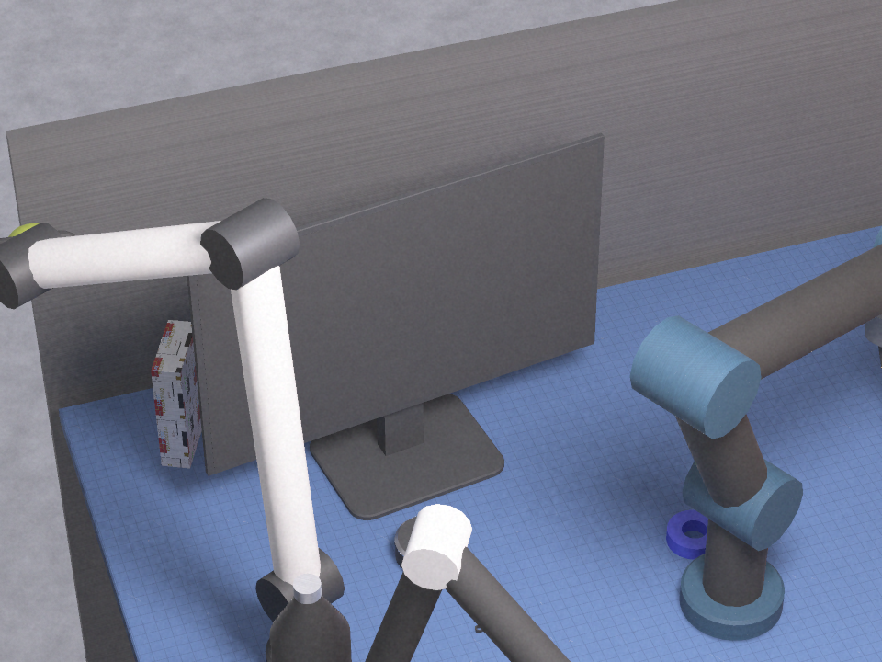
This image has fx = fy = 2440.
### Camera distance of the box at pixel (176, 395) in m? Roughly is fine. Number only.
3.1

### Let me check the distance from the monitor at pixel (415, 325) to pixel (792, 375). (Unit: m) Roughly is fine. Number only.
0.6

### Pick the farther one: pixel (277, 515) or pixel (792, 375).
pixel (792, 375)

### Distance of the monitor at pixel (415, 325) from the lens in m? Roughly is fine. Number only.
3.1

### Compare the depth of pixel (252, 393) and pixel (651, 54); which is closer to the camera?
pixel (252, 393)

